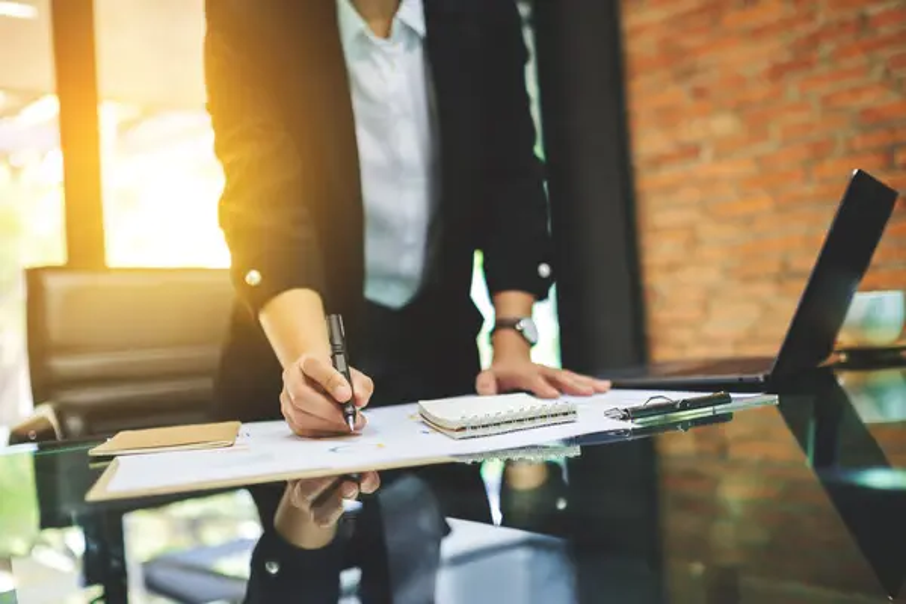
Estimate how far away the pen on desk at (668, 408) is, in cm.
79.4
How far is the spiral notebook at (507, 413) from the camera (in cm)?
74.4
